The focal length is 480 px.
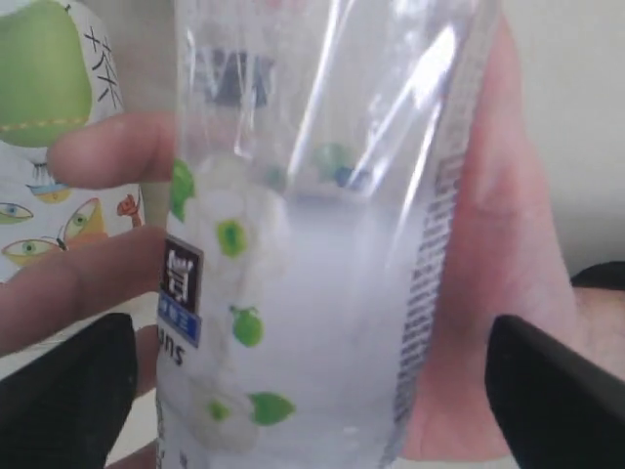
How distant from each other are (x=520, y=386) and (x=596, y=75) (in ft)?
0.640

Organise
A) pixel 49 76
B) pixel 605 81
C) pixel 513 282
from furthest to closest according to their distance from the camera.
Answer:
pixel 605 81 → pixel 49 76 → pixel 513 282

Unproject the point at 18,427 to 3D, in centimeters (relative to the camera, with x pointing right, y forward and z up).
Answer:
(-4.4, 7.4, -3.2)

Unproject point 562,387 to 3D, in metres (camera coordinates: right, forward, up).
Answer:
(0.046, 0.089, -0.032)

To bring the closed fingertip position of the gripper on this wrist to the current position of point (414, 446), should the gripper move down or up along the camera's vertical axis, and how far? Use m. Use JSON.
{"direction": "down", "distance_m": 0.031}

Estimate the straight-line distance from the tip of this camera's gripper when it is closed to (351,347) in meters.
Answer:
0.032

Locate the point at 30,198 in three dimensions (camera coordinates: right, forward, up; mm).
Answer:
(-98, 170, 6)

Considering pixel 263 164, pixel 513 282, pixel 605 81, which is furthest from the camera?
pixel 605 81

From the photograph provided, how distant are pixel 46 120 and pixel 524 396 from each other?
16.7 centimetres

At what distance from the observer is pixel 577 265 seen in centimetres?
25.2

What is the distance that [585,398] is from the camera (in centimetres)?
8.3

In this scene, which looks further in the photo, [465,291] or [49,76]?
[49,76]

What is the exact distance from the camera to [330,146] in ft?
0.271

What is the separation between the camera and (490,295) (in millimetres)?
121

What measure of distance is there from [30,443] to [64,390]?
1.1 cm

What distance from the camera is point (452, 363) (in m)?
0.129

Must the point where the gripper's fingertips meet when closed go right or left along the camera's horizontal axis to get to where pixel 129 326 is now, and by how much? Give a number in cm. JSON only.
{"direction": "left", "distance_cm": 4.4}

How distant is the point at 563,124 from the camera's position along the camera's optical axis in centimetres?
24.1

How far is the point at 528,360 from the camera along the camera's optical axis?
100 millimetres

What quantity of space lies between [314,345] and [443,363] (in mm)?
58

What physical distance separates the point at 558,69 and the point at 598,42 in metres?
0.023

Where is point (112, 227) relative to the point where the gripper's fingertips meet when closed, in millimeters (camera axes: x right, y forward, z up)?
(-76, 62, 29)

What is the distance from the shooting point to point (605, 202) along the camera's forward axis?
0.814 feet

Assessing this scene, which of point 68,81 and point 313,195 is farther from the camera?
point 68,81

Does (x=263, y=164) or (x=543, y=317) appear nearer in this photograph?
(x=263, y=164)

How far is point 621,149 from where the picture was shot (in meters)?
0.244
